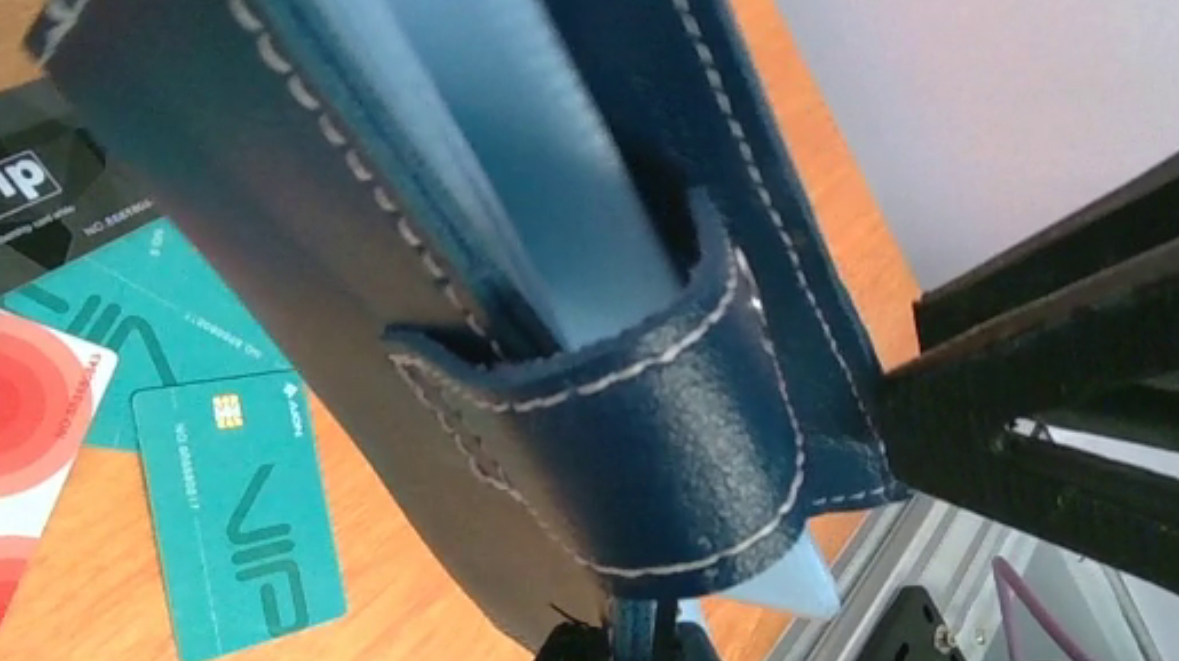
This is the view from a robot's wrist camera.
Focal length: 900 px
The true width of the blue VIP card at pixel (227, 447) is 5 cm.
The camera sees the blue VIP card at pixel (227, 447) at a depth of 29 cm.
The true length of the blue VIP card at pixel (227, 447), not its pixel size, is 9 cm.
